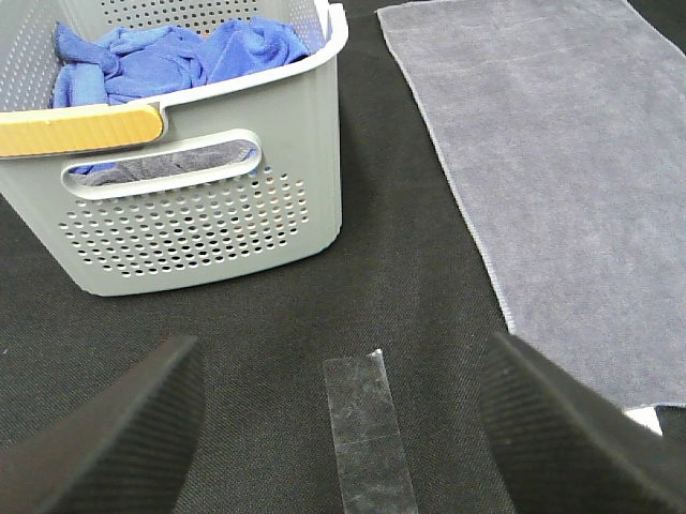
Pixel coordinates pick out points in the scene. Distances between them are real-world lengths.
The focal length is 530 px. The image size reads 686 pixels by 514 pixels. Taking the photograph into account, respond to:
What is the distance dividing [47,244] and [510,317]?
34.4 centimetres

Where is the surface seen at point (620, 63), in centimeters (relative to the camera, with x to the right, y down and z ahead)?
(32.1, -19.5, 61.4)

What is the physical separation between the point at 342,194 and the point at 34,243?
28.1 centimetres

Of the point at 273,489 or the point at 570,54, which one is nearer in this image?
the point at 273,489

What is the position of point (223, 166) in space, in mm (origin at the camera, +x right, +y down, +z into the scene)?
(-77, -44, 345)

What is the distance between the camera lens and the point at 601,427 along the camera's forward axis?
0.262ft

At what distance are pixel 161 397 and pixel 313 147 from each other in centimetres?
28.1

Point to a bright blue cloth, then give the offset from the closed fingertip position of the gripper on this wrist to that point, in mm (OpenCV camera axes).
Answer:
[173, 55], offset (-172, -215, 426)

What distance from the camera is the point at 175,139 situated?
0.317m

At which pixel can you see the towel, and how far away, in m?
(557, 182), 0.495 m

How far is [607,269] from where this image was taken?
429mm

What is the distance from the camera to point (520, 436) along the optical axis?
100 mm

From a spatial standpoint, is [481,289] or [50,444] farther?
[481,289]

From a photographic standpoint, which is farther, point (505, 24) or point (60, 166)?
point (505, 24)

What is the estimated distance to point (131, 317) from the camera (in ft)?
1.389

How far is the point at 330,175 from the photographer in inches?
15.56

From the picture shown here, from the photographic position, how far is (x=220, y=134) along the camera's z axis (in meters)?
0.323

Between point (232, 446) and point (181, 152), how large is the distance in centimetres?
19.7

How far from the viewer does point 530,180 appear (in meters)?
0.499
